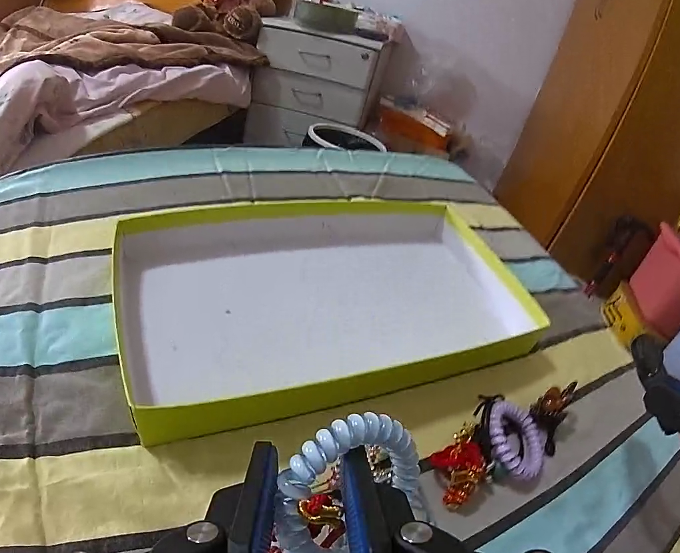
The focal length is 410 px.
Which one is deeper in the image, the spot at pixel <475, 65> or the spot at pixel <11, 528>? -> It's the spot at pixel <475, 65>.
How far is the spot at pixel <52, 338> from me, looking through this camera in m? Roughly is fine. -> 0.19 metres from the camera.
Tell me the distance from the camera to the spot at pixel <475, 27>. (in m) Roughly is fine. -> Estimated at 1.38 metres.
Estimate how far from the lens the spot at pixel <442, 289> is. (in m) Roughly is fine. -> Estimated at 0.32 metres.
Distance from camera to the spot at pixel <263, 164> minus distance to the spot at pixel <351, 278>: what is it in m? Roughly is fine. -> It's 0.11 metres farther away.
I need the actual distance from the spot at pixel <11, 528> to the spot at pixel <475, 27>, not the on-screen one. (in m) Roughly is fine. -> Roughly 1.84 metres.
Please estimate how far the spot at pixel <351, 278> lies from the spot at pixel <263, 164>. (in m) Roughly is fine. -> I get 0.18 metres.
